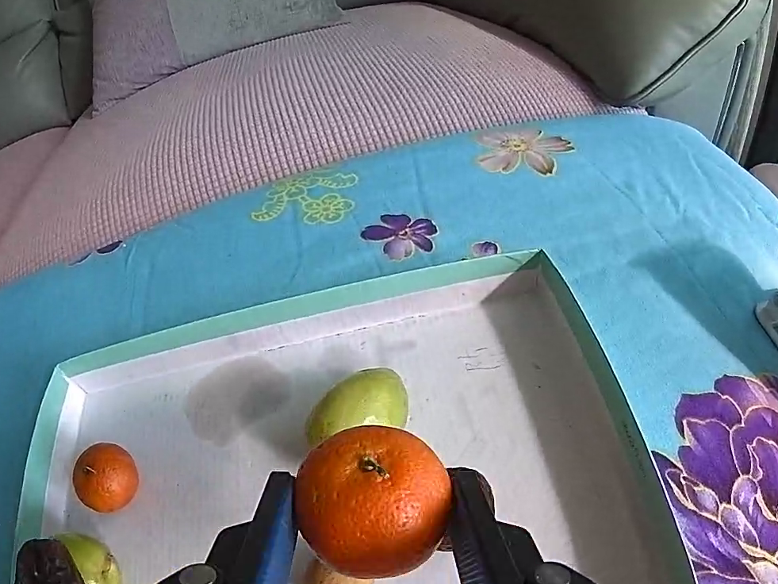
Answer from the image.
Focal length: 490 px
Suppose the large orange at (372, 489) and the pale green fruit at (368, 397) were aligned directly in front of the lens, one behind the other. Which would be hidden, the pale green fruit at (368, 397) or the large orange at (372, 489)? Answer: the pale green fruit
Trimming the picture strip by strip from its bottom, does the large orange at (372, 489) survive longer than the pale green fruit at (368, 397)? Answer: no
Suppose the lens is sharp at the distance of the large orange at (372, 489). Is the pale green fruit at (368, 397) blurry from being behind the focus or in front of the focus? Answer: behind the focus
